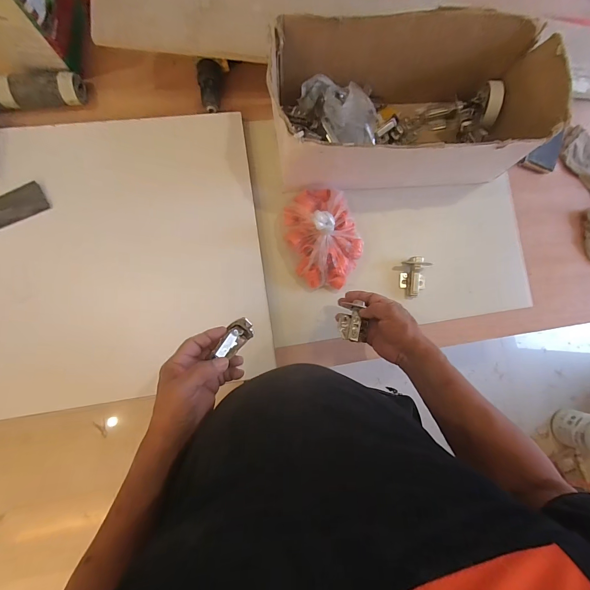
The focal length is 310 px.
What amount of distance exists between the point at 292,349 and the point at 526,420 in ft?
4.576

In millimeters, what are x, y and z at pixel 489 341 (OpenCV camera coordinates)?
(907, 223, 1366)

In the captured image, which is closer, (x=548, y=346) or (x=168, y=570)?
(x=168, y=570)

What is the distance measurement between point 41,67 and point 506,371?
5.814 ft

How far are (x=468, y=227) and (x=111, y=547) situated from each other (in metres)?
0.756

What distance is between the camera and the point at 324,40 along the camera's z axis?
21.02 inches

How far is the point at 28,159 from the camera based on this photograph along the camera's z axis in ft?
1.918

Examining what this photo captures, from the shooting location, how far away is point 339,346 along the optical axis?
1.940ft

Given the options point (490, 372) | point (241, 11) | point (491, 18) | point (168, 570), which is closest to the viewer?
point (168, 570)

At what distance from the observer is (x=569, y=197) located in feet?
2.169

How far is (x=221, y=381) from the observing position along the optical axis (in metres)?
0.453

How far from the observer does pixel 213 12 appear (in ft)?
1.930

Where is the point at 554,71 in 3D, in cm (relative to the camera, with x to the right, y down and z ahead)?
(43.4, -36.8, 50.7)

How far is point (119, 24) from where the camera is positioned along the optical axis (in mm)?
556

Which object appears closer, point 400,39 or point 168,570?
point 168,570

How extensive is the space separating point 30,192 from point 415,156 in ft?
2.266

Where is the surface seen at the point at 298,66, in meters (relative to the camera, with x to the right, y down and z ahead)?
(0.011, -0.396, 0.566)

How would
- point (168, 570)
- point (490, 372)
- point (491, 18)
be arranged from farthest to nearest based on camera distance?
1. point (490, 372)
2. point (491, 18)
3. point (168, 570)

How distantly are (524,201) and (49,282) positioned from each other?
993 mm

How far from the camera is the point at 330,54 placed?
21.97 inches

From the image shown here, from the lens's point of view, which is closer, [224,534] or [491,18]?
[224,534]

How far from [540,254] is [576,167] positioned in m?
0.221

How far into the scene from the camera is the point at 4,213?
0.594 meters
